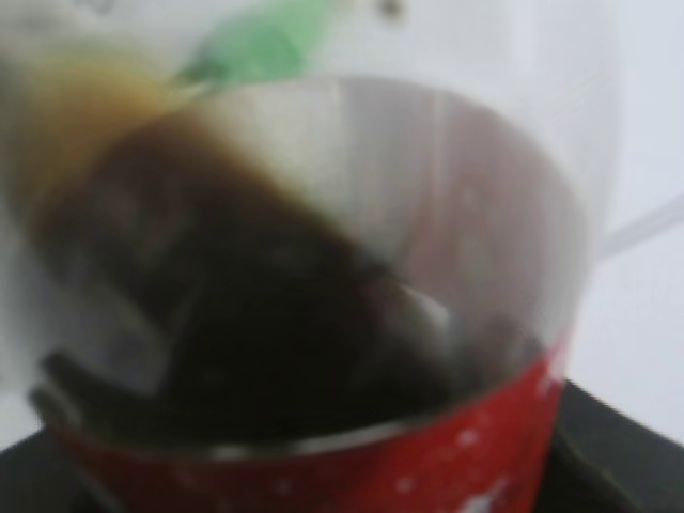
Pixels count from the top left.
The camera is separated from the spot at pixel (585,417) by 7.4 centimeters.
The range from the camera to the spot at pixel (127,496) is 6.5 centimeters.
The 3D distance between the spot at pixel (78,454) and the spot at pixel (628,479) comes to 6.6 centimeters.
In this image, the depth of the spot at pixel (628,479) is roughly 5.8 centimeters.
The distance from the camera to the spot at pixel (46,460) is 6.7 centimeters.
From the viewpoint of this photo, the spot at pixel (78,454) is 6.8 centimeters away.
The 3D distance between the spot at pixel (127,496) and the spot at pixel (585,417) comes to 6.1 centimeters.
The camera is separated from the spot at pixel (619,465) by 6.2 centimeters.
